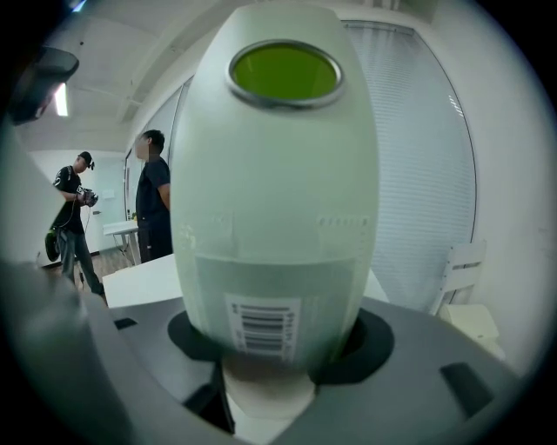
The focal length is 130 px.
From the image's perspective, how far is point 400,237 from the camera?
459 mm

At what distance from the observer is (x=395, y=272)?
48.6 cm

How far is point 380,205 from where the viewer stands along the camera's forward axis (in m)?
0.47

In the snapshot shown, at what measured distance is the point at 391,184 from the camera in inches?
17.19

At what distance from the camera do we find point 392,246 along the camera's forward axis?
1.570 feet

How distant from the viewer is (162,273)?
20.40 inches

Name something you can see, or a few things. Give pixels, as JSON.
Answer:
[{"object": "worktop", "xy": [147, 277]}]

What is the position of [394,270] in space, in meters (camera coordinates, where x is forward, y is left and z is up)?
(0.486, -0.549, -0.234)

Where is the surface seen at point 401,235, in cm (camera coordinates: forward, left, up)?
(45.6, -54.0, -5.9)

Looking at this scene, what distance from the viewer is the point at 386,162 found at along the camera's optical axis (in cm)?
42.8

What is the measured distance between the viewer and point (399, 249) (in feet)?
1.53
